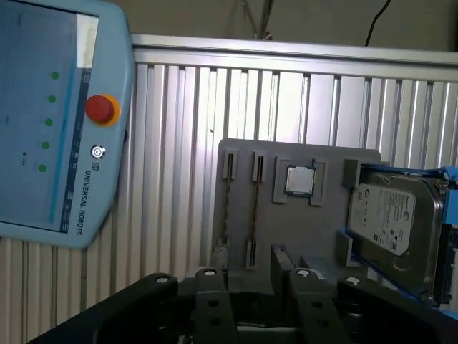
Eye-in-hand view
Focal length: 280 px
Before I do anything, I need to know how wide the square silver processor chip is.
33 mm

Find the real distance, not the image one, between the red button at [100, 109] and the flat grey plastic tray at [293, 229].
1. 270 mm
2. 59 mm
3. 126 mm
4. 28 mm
1. 270 mm

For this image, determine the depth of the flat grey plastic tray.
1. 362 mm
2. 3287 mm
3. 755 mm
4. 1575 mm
1. 362 mm

